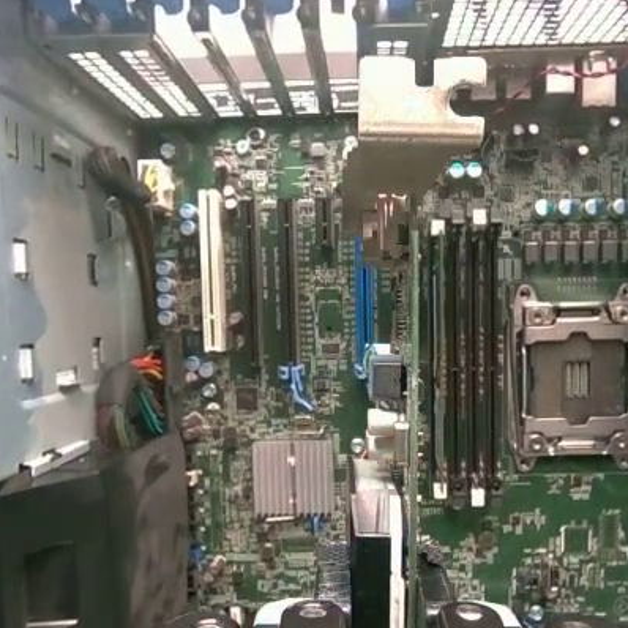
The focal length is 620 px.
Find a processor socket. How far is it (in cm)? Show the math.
Pixel: (578, 366)
Endpoints: (577, 302), (579, 455)
Size in the image = sqrt((579 - 577)^2 + (455 - 302)^2) = 153 px
True size ≈ 8.4 cm
Depth = focal length * true size / size in the image = 620 * 8.4 / 153 = 34.0 cm
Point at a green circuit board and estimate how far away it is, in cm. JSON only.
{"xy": [581, 521], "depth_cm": 34.9}
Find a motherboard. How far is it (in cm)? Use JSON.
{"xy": [575, 319], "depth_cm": 33.5}
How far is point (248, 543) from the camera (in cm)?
35.5
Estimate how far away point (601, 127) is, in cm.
33.0
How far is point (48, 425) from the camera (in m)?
0.24
